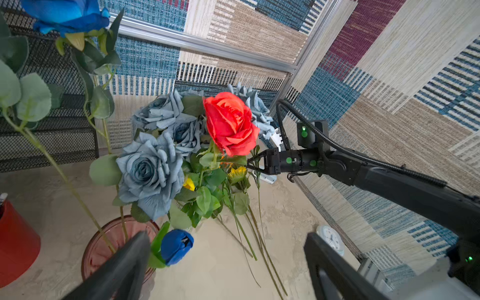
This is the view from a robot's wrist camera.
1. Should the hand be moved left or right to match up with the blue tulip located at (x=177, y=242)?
Left.
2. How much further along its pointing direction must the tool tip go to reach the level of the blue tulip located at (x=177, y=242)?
Around 6 cm.
